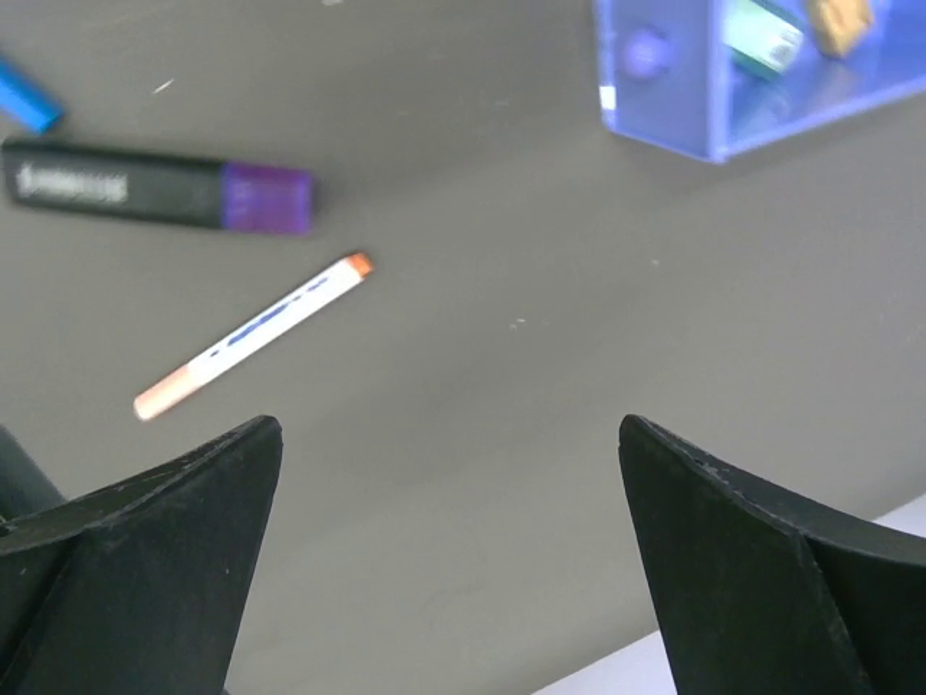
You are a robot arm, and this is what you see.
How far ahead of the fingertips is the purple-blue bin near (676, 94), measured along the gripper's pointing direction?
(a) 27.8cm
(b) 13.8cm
b

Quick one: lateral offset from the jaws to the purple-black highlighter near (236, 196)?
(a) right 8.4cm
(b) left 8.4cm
b

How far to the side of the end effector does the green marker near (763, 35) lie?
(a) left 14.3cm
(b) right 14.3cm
b

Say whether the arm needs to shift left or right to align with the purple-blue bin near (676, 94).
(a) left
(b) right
b

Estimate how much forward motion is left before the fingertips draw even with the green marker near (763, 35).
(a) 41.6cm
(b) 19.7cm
b

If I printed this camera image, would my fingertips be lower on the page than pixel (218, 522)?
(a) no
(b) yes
a

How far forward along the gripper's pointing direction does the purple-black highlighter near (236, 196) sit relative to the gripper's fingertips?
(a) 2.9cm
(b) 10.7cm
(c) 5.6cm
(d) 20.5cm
b

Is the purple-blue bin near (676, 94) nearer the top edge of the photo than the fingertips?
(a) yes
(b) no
a

